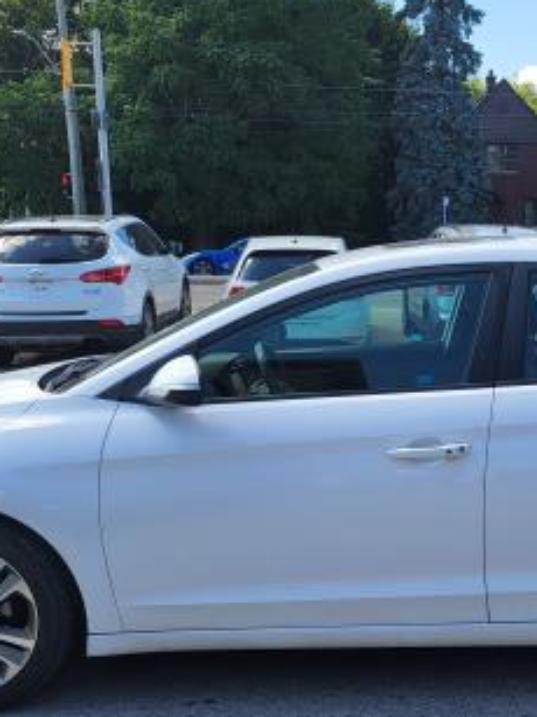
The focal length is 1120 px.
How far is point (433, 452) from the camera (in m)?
3.202
